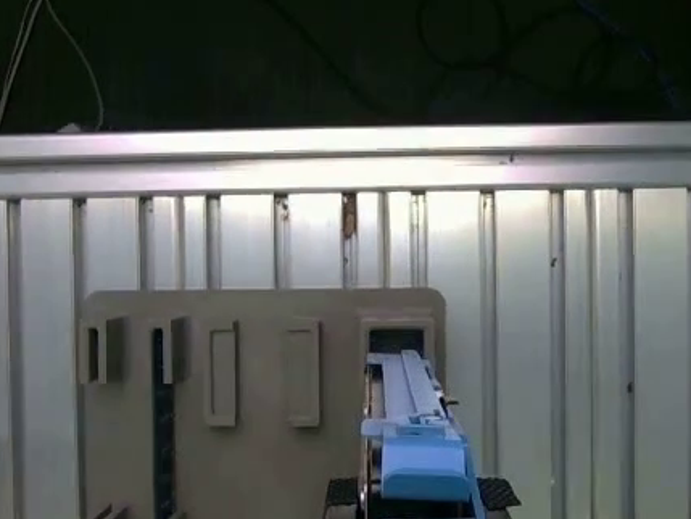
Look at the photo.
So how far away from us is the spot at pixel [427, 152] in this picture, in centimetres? approx. 36.9 cm
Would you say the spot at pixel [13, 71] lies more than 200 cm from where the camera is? no
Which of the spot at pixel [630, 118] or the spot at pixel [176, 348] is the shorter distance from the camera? the spot at pixel [176, 348]
